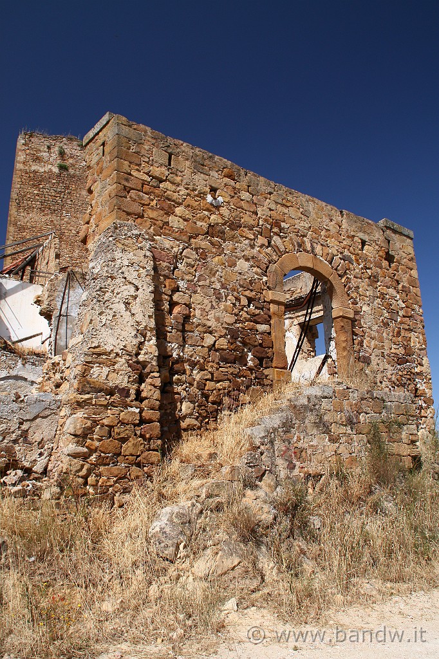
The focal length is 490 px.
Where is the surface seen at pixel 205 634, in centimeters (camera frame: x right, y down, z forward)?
(-9, 193, 310)

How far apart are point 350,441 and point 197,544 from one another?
7.34 ft

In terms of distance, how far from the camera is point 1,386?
4578 millimetres

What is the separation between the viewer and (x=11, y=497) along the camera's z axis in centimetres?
421

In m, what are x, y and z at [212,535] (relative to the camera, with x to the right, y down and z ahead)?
(-0.05, 1.65, 3.92)

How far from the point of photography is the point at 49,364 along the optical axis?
17.8 ft

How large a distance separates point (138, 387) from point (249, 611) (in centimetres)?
236

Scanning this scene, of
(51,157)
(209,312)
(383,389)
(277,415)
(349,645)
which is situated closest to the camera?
(349,645)

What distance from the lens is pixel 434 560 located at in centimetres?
421

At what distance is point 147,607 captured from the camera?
11.0 feet

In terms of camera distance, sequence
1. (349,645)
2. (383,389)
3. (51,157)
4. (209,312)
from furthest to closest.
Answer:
(51,157)
(383,389)
(209,312)
(349,645)

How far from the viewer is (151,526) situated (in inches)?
158

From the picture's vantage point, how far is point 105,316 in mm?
5031

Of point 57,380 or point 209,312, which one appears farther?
point 209,312

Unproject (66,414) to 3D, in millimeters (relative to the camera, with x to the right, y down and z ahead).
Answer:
(-1459, 808, 4680)

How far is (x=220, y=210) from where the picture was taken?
689 centimetres

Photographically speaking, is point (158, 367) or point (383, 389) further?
point (383, 389)

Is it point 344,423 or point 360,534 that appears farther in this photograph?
point 344,423

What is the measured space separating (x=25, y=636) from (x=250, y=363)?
4273mm

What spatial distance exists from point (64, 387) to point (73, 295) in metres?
1.52

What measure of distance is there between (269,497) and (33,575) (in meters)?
2.00

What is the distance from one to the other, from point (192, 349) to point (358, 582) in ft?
10.2

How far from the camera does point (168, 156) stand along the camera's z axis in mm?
6488
